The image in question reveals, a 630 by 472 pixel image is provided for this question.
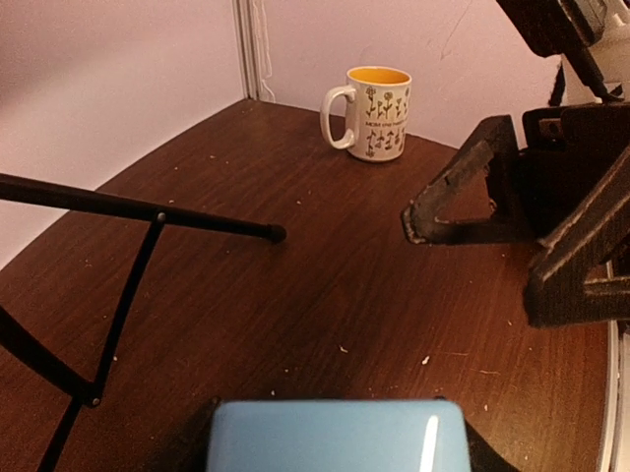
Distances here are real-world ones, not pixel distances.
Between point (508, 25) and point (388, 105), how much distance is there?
0.253m

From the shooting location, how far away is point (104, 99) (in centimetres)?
41.6

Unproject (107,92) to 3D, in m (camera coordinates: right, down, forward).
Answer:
(-0.345, -0.245, 0.415)

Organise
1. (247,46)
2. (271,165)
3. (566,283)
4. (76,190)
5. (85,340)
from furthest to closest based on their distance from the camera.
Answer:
1. (247,46)
2. (271,165)
3. (85,340)
4. (76,190)
5. (566,283)

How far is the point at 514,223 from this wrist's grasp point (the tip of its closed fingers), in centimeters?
12.8

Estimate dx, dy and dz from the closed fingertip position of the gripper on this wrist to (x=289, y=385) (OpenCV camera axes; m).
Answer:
(-0.027, 0.055, 0.147)

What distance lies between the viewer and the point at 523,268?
1.031 feet

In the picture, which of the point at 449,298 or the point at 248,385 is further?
the point at 449,298

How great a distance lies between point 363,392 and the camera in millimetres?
235

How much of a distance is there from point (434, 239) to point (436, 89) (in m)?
0.478

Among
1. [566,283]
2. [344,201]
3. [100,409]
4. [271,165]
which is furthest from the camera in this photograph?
[271,165]

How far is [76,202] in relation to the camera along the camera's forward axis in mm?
148

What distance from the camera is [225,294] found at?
30.3cm

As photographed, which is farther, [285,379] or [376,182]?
[376,182]

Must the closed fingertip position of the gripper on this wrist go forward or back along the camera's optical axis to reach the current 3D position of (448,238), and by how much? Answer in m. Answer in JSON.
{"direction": "forward", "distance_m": 0.049}

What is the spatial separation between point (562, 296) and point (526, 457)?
0.706 ft

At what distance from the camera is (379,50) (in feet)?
1.688

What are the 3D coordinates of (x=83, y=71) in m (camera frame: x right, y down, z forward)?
(-0.363, -0.264, 0.363)

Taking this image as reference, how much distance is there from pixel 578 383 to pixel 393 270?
0.699ft

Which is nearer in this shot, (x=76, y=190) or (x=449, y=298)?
(x=76, y=190)

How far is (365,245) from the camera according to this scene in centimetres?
34.4

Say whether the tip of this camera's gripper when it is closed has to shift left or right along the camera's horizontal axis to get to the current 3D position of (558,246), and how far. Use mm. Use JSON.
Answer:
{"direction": "right", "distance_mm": 53}

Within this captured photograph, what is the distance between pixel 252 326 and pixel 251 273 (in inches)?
2.38

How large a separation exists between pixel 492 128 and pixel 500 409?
210 millimetres

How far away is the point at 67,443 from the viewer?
188mm

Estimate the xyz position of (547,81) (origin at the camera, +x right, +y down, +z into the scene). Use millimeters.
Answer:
(348, -255, 389)

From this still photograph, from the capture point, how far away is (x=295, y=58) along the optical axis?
1.993 feet
